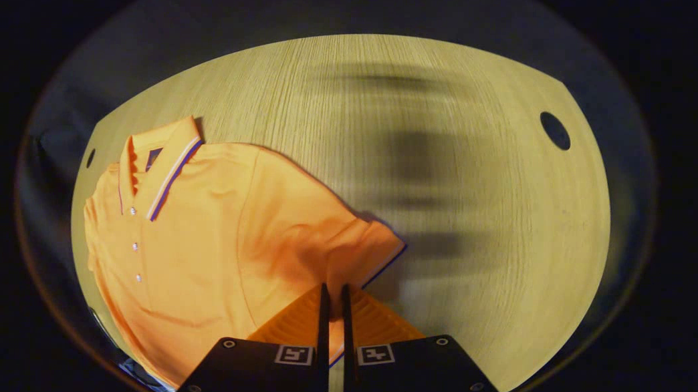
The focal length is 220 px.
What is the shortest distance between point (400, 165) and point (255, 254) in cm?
13.8

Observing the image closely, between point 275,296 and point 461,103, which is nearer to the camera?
point 275,296

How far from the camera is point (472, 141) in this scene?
16.4cm

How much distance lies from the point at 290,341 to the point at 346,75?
0.24 m

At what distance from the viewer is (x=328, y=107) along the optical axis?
0.570 ft

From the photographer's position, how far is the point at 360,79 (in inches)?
7.07

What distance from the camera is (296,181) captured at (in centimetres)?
16.1

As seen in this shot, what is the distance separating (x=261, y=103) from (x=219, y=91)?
6.9cm

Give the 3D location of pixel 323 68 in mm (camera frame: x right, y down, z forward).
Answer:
(-23, -150, 184)

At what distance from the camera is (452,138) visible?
16.5cm

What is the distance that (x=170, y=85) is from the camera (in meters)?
0.19

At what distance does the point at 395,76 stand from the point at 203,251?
0.856 feet

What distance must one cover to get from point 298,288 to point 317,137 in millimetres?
135

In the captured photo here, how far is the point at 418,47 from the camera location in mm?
191

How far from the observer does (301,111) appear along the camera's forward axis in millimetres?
173

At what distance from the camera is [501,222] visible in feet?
0.49

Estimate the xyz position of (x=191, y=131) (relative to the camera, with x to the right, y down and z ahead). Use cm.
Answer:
(-15.4, -7.4, 16.1)

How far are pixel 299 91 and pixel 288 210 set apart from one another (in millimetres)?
126

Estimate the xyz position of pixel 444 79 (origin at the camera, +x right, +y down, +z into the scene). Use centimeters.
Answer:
(10.5, -14.0, 17.9)

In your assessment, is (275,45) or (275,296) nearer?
(275,296)

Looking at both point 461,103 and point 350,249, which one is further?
point 461,103
